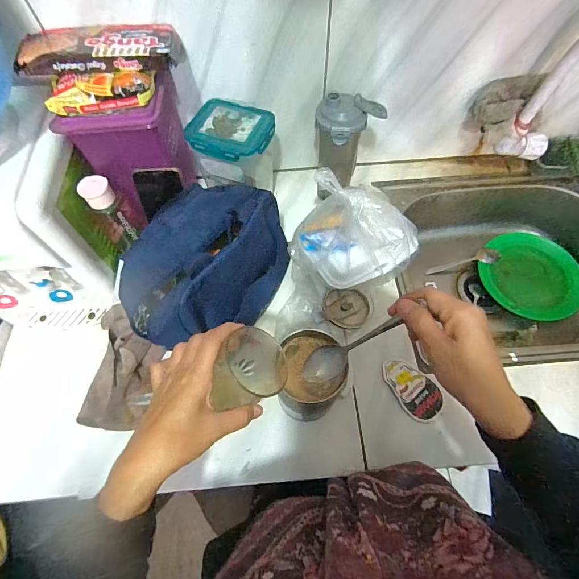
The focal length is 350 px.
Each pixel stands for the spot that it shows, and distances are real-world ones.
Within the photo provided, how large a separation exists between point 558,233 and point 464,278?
8.93 inches

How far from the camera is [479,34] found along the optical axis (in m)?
0.538

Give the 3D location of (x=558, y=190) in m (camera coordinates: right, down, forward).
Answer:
(0.571, -0.210, 0.736)

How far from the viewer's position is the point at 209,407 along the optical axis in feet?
0.997

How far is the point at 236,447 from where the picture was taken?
50.6cm

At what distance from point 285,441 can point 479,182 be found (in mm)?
666

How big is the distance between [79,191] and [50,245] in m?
0.094

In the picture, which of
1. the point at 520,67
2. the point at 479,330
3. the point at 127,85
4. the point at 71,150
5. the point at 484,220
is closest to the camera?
the point at 479,330

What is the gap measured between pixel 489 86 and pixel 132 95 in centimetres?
58.6

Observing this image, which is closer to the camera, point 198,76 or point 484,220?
point 198,76

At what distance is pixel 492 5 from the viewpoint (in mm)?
505

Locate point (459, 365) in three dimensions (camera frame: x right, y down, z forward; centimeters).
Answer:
(13.5, 6.1, 27.6)

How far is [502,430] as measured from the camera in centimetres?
26.4

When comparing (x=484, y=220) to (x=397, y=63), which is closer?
(x=397, y=63)

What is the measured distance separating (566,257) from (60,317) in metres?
1.094

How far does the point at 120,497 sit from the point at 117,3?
59.1cm

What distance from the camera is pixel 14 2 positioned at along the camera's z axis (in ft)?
1.503

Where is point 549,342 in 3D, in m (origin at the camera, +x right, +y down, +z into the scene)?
(0.591, 0.121, 0.788)

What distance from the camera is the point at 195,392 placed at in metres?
0.296

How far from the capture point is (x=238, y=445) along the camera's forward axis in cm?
50.7

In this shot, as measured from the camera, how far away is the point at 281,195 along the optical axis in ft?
2.385

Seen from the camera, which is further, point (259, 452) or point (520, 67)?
point (520, 67)

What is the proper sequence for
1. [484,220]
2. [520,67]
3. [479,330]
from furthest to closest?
[484,220]
[520,67]
[479,330]
